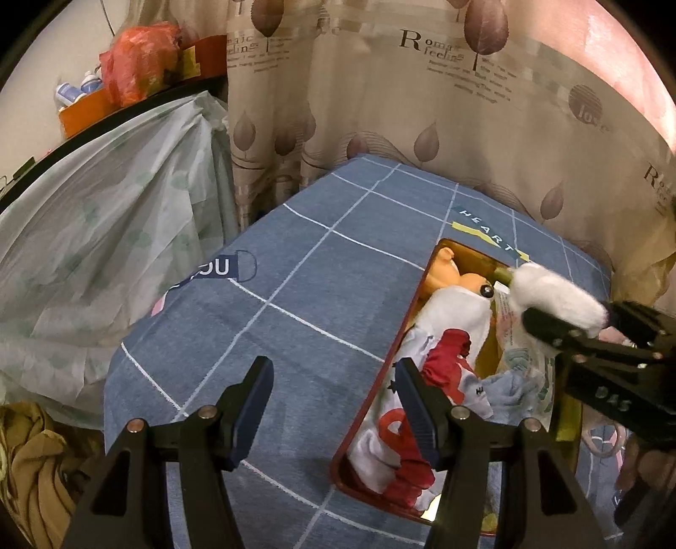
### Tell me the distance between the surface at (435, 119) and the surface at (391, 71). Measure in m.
Approximately 0.128 m.

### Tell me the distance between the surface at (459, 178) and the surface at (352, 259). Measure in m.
Approximately 0.333 m.

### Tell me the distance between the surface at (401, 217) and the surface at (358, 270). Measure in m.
Approximately 0.130 m.

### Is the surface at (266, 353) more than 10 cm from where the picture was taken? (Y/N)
Y

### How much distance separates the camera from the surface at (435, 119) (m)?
I'd say 0.376 m.

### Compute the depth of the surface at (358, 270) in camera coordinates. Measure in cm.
About 27.0 cm from the camera.

